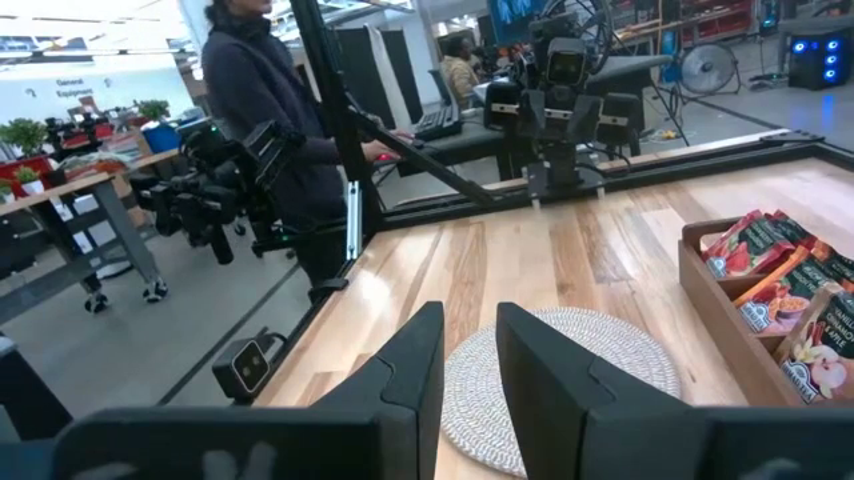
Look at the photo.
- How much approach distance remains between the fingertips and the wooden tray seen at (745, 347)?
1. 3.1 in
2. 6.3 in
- 2. 6.3 in
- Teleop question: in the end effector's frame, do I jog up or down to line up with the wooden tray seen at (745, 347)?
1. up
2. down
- 2. down
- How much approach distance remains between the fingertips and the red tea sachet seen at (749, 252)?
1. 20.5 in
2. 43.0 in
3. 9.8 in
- 3. 9.8 in
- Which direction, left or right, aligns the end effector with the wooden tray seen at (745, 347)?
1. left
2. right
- 2. right
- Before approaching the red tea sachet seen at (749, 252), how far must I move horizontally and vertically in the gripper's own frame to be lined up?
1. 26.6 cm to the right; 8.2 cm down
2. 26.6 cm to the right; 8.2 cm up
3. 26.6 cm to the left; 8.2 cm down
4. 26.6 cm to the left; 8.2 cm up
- 1. 26.6 cm to the right; 8.2 cm down
